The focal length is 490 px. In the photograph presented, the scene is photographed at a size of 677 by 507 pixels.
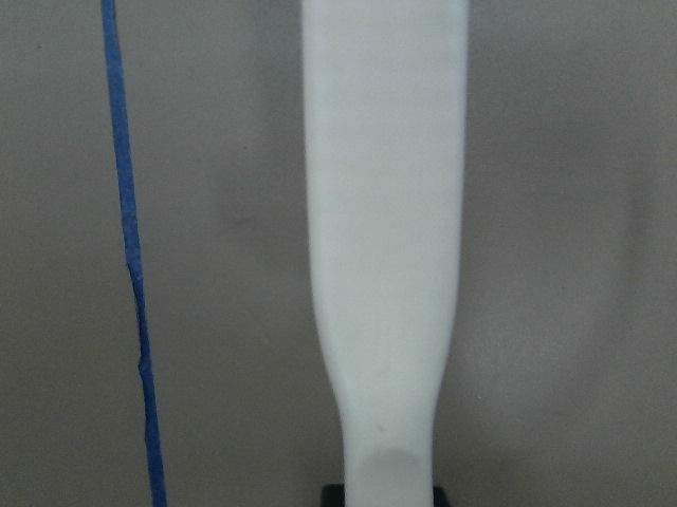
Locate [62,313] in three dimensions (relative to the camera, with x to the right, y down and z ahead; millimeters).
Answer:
(-173, 38, 305)

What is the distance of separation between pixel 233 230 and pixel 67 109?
0.396 ft

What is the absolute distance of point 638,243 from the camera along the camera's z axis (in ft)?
0.857

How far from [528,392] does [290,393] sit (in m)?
0.138

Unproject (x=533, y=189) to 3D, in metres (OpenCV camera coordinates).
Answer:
(0.104, -0.034, 0.263)

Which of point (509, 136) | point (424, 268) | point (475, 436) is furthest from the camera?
point (475, 436)

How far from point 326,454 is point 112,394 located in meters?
0.140

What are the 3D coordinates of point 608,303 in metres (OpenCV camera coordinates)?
(0.147, 0.028, 0.267)

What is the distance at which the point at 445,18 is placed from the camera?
0.130 m

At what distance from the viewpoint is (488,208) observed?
0.267m

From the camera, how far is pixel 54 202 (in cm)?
29.5

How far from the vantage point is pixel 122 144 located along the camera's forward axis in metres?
0.285

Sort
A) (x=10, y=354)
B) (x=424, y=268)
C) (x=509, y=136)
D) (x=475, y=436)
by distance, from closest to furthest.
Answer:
(x=424, y=268) < (x=509, y=136) < (x=475, y=436) < (x=10, y=354)

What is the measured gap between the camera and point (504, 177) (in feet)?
0.867

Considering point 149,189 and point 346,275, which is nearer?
point 346,275

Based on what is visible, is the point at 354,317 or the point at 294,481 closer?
the point at 354,317

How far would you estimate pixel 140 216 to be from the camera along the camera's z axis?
11.41 inches

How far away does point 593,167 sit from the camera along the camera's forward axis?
258mm

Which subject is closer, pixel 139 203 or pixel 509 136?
pixel 509 136

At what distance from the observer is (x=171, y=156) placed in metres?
0.282

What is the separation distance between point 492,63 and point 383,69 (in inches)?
6.01

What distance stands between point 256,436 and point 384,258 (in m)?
0.211

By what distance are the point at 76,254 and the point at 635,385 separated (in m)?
0.334
